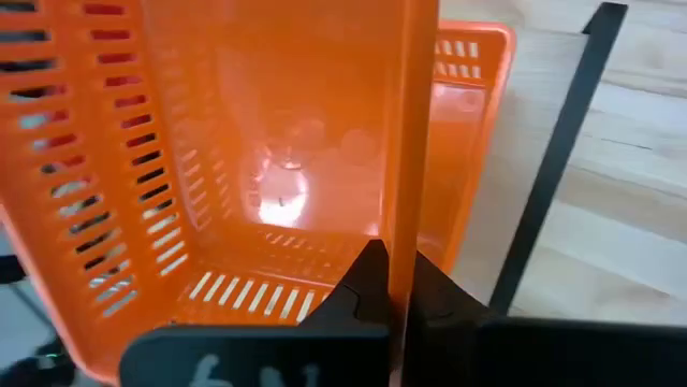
| depth reading for the point at [32, 267] | 13.9 cm. |
| deeper of the point at [148, 243] and the point at [558, 206] | The point at [558, 206]. |
| further back: the point at [339, 99] or the point at [193, 197] | The point at [193, 197]. |
